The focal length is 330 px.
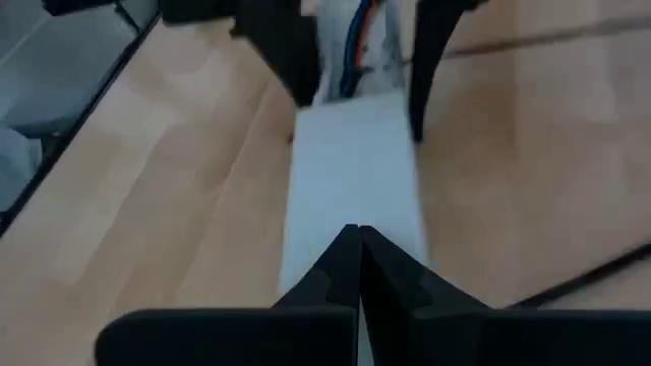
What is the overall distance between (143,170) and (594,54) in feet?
1.06

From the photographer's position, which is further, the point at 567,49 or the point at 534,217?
the point at 567,49

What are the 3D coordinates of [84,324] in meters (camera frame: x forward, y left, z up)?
(0.213, 0.158, -0.092)

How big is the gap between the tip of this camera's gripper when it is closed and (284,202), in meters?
0.10

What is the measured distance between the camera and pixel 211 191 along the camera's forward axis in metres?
0.23

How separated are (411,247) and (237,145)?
18.2cm

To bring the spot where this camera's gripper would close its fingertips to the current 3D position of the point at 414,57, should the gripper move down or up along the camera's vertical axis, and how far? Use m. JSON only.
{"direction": "up", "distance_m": 0.079}

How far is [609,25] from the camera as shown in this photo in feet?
0.63

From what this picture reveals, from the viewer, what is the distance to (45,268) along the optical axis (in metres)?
0.26

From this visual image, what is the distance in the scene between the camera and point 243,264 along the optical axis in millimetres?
194

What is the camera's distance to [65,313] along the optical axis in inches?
8.78

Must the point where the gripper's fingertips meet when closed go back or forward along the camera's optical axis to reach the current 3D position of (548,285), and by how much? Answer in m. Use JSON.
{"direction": "forward", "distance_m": 0.029}

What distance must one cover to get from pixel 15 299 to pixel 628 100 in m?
0.42

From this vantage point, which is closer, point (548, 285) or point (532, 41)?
point (548, 285)

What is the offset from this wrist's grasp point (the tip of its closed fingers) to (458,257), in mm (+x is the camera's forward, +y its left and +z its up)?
(47, -51, -16)

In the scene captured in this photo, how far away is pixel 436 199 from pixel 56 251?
290mm

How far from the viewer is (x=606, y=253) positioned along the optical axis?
136mm

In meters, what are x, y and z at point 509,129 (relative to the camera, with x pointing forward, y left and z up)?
(0.180, -0.100, 0.030)

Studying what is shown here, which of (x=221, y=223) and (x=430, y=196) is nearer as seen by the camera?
(x=430, y=196)

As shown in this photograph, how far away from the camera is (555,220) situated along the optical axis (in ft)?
0.49

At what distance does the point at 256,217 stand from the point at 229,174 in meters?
0.05

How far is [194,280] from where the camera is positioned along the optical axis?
0.20 metres

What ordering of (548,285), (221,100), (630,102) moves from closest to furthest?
1. (548,285)
2. (630,102)
3. (221,100)

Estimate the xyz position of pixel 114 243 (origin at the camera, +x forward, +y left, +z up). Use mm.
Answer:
(243, 158, -44)

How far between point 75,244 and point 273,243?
0.18 metres

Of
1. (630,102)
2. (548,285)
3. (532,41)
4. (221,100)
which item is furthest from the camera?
(221,100)

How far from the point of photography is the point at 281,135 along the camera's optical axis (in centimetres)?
24.0
